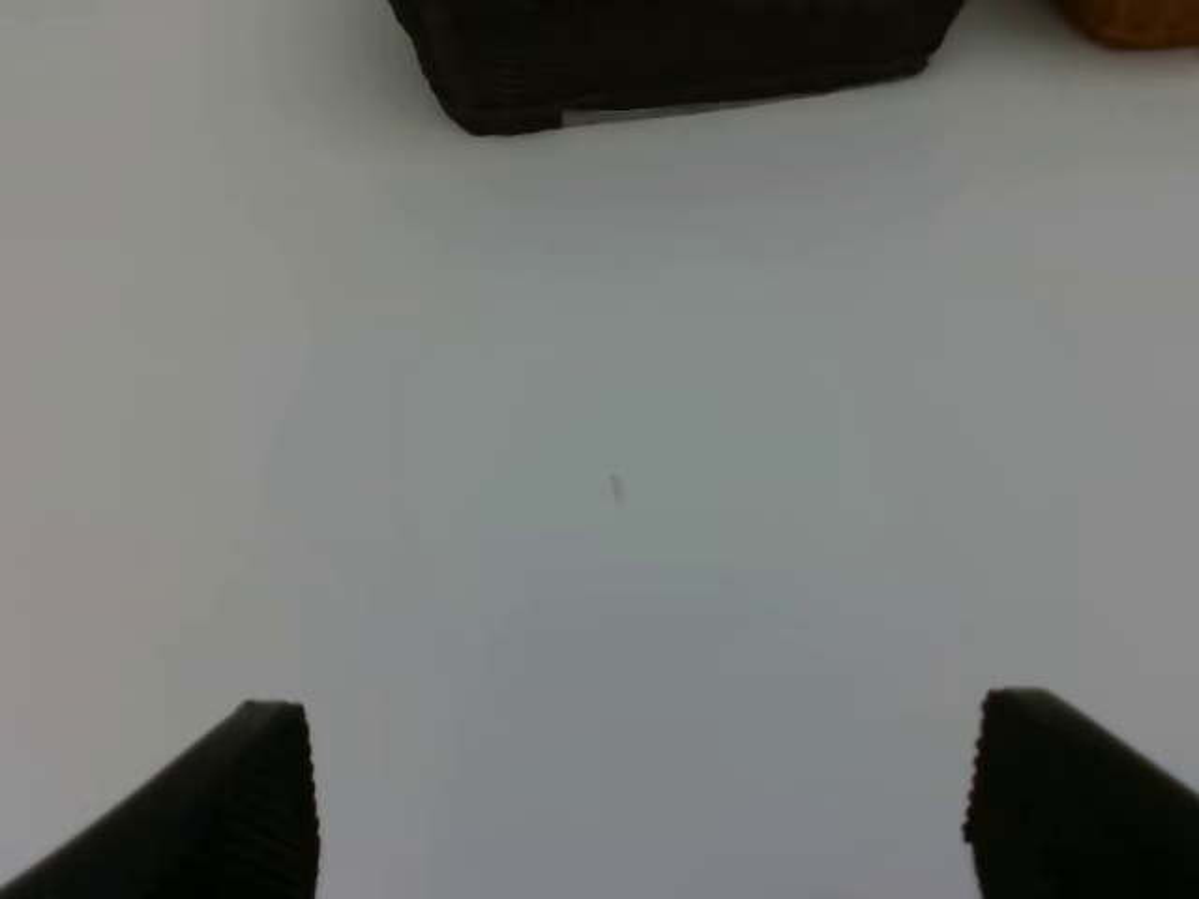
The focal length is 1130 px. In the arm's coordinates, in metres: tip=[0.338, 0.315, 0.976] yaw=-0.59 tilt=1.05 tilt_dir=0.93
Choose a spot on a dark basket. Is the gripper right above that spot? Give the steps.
Dark basket: at (656, 64)
Going straight down, the gripper lands: below the image
Offset right in the image ~ 0.036 m
Offset up in the image ~ 0.394 m
Image right, in the arm's axes = (cos(yaw), sin(yaw)) = (cos(-0.59), sin(-0.59)) = (0.831, -0.556)
Image up, in the arm's axes = (-sin(yaw), cos(yaw)) = (0.556, 0.831)
Move = offset right * image right + offset up * image up = 0.036 * (0.831, -0.556) + 0.394 * (0.556, 0.831) = (0.249, 0.307) m
Goal = tip + move = (0.338, 0.315) + (0.249, 0.307) = (0.587, 0.622) m
Length of the move = sqrt(0.249**2 + 0.307**2) = 0.395 m
Lined up (within 0.02 m)? 0.395 >= 0.02, so no
